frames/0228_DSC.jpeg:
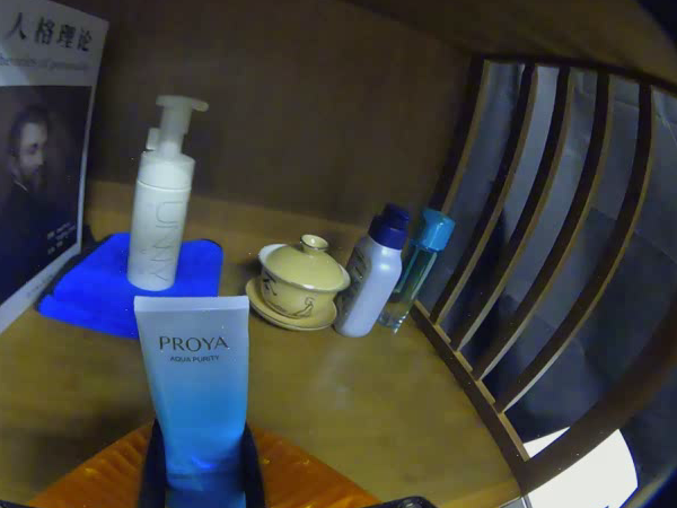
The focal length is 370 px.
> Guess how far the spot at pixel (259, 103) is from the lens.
32.5cm
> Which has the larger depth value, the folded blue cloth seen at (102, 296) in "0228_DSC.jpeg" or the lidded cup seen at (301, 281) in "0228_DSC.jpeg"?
the lidded cup
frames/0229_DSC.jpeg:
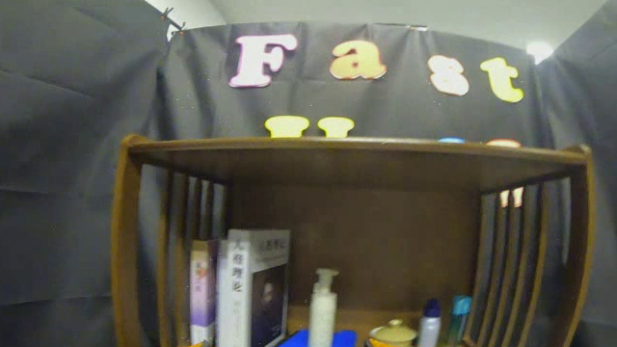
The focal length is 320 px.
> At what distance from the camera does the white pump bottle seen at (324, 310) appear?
48.1cm
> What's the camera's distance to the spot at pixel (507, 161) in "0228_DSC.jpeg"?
33.2cm
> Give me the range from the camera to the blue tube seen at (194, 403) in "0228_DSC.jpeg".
10.2cm
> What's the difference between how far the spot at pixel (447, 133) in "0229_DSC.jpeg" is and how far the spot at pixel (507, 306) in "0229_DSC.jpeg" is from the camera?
76.2cm
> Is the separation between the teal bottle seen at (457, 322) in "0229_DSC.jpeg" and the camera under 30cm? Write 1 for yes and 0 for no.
0
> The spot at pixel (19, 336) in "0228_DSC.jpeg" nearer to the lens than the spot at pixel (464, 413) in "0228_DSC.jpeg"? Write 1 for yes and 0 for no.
1
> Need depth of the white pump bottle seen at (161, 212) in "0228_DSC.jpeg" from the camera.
24.0cm
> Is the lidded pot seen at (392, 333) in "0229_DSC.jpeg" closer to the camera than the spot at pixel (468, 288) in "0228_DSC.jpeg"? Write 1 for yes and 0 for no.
0
